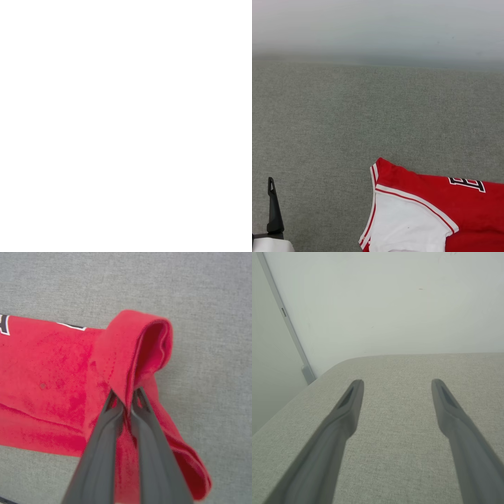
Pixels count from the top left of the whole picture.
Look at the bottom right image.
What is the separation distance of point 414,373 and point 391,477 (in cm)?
23.6

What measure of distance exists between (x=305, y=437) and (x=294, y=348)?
0.691 meters

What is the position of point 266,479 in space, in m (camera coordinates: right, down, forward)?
(-0.153, 0.140, 0.256)

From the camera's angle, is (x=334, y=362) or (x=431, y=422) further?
(x=334, y=362)

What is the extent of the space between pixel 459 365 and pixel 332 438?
1.215 feet

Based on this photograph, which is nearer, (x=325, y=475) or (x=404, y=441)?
(x=325, y=475)

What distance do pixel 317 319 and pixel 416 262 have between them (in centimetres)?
48.7

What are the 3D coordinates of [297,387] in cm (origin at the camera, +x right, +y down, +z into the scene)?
(-39.6, 4.7, 91.8)

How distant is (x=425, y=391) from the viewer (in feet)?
1.051

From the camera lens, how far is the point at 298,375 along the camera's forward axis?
923mm

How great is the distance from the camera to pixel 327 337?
829mm

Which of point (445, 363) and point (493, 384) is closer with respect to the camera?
point (493, 384)

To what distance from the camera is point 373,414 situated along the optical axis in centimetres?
30.2

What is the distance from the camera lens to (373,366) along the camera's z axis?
0.482 m

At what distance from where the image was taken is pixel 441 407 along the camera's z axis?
8.1 centimetres

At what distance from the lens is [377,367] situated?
470mm

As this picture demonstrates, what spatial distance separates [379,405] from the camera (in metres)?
0.318
